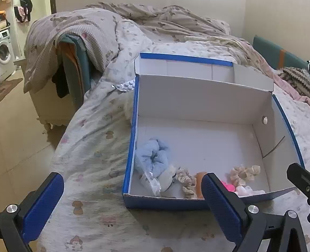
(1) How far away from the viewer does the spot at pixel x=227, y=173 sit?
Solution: 12.8 inches.
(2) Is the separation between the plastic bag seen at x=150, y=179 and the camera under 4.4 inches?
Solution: No.
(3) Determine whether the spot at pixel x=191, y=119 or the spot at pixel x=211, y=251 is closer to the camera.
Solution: The spot at pixel x=211, y=251.
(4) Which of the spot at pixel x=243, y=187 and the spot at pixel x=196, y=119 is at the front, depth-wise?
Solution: The spot at pixel x=243, y=187.
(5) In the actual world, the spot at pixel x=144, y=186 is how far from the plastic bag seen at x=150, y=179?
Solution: 1.7 inches.
